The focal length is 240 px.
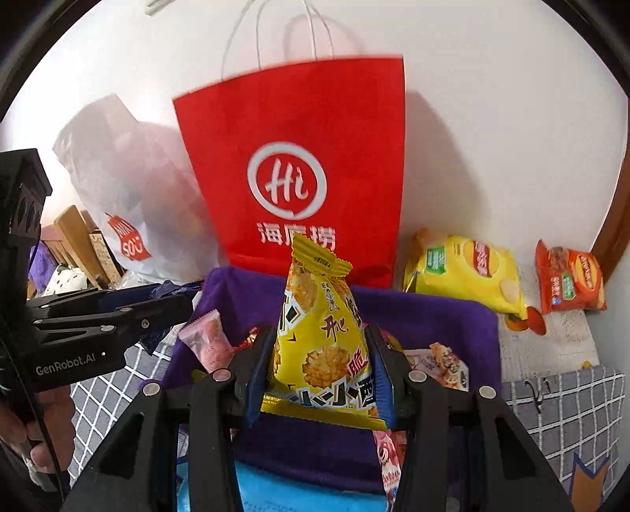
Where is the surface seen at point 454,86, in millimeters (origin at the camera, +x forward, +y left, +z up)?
(202, -167, 225)

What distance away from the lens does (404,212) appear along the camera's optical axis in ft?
1.125

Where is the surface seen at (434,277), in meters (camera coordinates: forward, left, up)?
(0.274, -0.139, -0.011)

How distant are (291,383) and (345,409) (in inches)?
0.96

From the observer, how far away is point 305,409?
9.1 centimetres

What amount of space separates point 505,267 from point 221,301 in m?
0.394

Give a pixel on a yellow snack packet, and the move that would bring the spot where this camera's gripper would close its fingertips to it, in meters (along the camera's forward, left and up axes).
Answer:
[321,339], offset (-0.045, 0.001, 0.011)

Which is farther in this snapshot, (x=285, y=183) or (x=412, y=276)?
(x=412, y=276)

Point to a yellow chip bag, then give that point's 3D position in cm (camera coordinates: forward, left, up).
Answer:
[465,272], at (27.3, -18.7, -0.6)

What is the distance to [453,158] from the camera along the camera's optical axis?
0.269 metres

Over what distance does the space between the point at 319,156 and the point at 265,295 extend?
18.4 cm

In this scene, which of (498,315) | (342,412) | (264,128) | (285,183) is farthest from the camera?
(498,315)

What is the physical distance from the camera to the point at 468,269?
0.274 meters

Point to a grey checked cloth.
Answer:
(563, 402)

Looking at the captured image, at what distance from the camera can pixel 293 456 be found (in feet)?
0.549

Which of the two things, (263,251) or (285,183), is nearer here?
(285,183)

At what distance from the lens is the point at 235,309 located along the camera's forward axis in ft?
0.986

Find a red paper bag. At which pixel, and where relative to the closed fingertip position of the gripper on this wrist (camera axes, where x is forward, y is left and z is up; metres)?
(299, 177), offset (0.094, 0.021, 0.124)

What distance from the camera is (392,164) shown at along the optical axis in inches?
7.37

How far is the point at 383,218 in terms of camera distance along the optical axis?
0.746ft

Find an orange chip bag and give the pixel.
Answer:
(571, 280)

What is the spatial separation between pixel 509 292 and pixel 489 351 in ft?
0.344
